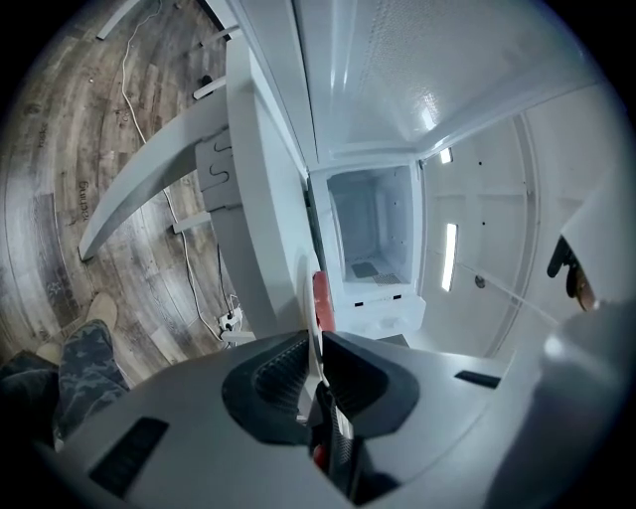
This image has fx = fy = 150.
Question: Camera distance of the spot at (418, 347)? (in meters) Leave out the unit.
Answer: 2.374

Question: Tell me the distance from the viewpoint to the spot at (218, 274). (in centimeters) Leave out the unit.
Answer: 87.9

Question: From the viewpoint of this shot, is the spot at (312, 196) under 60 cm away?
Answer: yes

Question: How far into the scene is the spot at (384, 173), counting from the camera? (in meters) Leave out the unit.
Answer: 0.351

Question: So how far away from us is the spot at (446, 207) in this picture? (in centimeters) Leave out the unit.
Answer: 266.9

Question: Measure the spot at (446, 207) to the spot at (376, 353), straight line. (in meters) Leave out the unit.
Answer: 4.081

